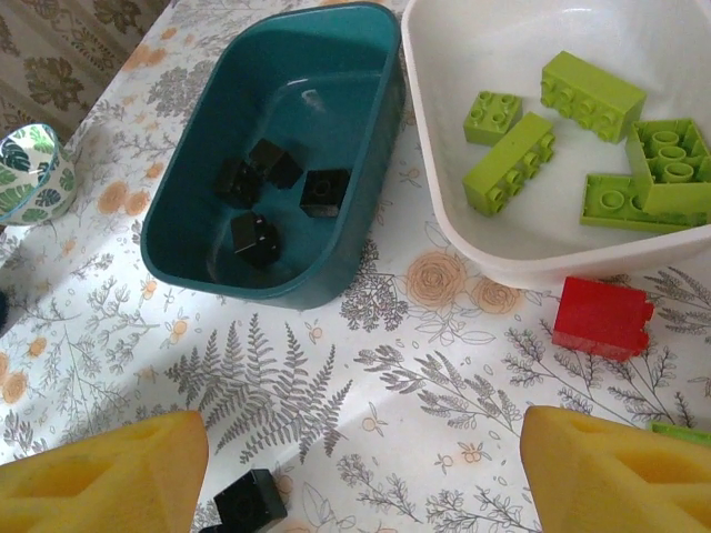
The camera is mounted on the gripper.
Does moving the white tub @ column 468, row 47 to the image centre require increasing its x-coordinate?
no
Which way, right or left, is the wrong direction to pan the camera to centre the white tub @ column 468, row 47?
left
